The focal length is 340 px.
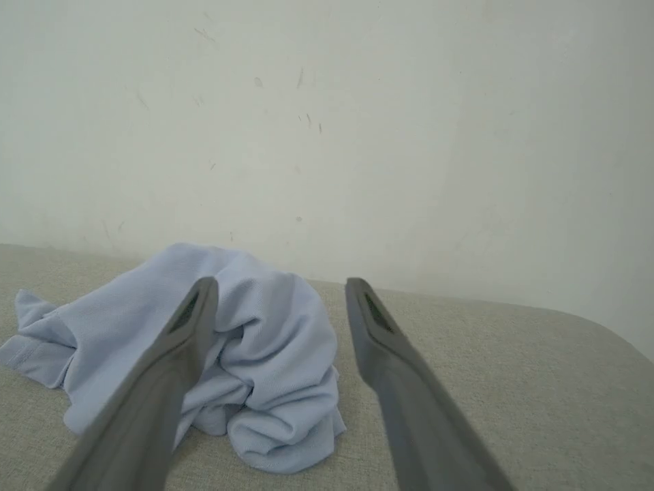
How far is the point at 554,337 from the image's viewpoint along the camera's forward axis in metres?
0.416

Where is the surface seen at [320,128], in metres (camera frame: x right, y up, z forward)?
(-0.012, 0.182, 0.525)

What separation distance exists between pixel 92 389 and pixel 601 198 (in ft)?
2.264

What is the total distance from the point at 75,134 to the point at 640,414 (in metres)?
0.840

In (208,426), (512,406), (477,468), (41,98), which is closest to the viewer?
(477,468)

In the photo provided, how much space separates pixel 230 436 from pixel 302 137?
436mm

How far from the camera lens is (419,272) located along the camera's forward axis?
62.2 centimetres

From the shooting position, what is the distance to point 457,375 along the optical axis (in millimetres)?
321

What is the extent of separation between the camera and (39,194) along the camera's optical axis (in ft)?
1.979

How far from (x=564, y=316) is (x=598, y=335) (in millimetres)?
46

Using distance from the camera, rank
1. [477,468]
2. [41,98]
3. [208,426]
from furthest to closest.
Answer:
[41,98] > [208,426] > [477,468]

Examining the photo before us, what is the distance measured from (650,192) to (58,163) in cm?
99.4

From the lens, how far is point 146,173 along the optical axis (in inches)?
22.53

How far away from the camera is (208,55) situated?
485mm

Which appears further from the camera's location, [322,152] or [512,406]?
[322,152]

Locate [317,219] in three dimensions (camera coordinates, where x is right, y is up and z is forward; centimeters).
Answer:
(-1.8, 4.4, 59.1)

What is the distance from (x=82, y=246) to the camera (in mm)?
648

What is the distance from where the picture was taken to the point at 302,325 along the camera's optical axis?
9.22 inches

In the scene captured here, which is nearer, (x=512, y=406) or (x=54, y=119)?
(x=512, y=406)

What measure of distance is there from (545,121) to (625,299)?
35.1 centimetres

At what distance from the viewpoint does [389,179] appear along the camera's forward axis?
55.4 centimetres

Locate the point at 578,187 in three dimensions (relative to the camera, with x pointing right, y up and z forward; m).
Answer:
(0.374, 0.086, 0.544)

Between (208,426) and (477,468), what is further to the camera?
(208,426)
